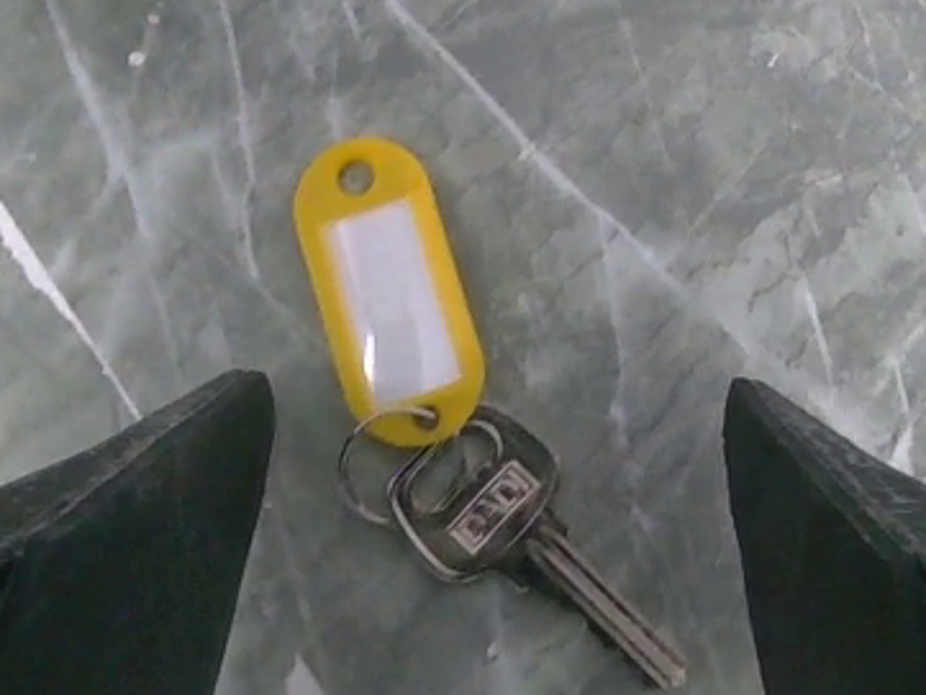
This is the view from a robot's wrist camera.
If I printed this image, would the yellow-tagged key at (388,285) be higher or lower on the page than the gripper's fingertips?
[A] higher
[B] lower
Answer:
A
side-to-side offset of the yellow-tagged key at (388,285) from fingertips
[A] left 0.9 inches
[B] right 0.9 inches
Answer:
A
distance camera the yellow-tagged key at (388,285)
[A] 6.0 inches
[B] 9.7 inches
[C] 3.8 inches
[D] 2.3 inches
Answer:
A
